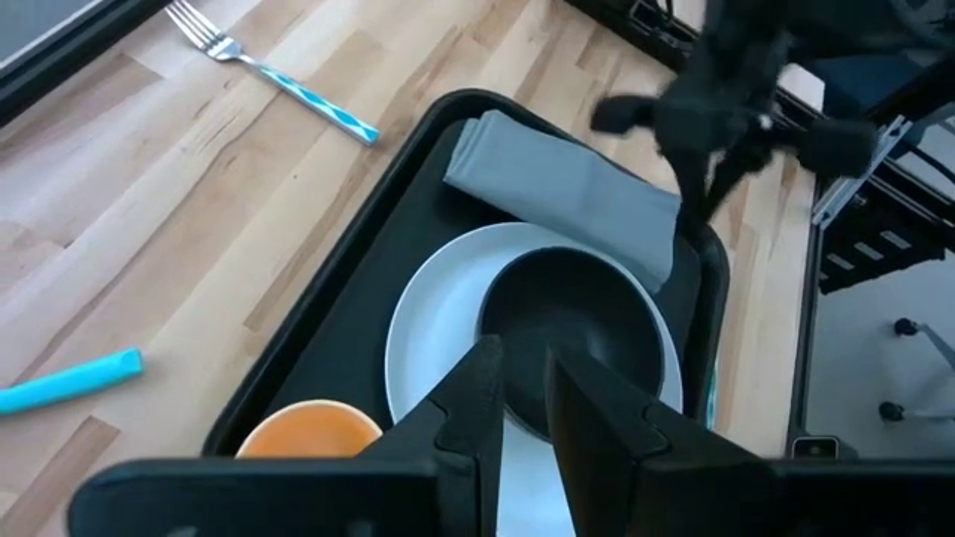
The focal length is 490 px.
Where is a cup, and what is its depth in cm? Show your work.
Location: (306, 430)
Edges: (252, 430), (377, 427)
Apparent span = √((377 − 252)² + (430 − 427)²) = 125 px
Actual span ≈ 6.9 cm
Depth = focal length × actual span / apparent span = 490 × 6.9 / 125 = 27.0 cm
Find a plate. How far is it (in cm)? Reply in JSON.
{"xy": [433, 321], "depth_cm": 40.9}
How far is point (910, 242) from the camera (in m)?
0.715
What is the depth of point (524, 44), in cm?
58.2
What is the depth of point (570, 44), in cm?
61.0
